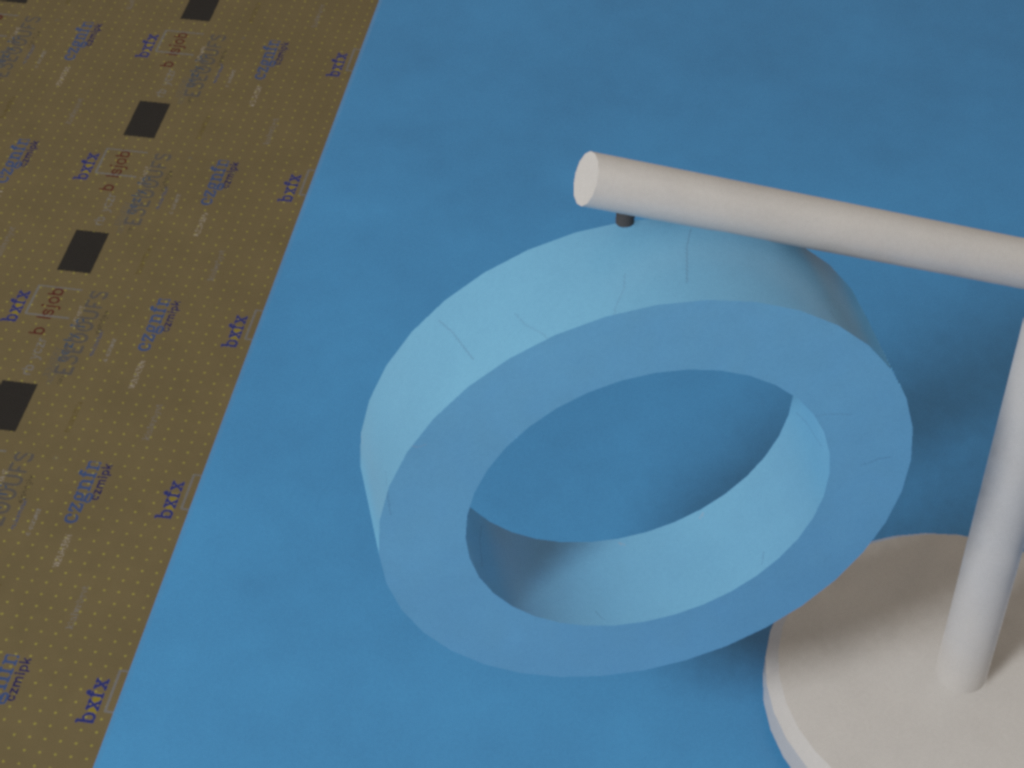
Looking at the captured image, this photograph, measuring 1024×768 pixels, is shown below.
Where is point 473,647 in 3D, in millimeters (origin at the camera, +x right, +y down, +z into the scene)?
(-8, 56, 421)

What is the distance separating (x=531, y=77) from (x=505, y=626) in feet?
1.112

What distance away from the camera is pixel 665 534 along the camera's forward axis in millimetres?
442

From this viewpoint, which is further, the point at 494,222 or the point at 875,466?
the point at 494,222

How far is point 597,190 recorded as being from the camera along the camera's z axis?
0.364 metres

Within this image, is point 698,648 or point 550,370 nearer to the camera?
point 550,370

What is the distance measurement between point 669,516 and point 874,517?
15.2 cm

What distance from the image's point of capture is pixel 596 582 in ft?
1.424

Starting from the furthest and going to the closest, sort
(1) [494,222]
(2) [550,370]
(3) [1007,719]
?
(1) [494,222]
(3) [1007,719]
(2) [550,370]

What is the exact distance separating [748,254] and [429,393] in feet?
0.218

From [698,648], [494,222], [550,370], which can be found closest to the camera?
[550,370]

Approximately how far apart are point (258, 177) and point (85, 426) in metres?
0.388

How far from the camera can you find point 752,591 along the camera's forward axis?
1.403 ft

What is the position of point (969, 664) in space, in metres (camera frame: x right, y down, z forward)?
(0.115, 0.071, 0.497)

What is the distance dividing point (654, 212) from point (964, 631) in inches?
6.83

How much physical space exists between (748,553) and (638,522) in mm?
137

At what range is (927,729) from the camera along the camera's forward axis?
1.633ft

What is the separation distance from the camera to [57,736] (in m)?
1.594

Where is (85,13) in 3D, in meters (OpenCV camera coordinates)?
(-0.499, -0.434, 2.313)

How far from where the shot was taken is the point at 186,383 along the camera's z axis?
188.0cm

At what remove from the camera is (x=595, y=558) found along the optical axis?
1.441 feet

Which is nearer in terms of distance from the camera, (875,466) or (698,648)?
(875,466)

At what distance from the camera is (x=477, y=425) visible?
0.373 meters
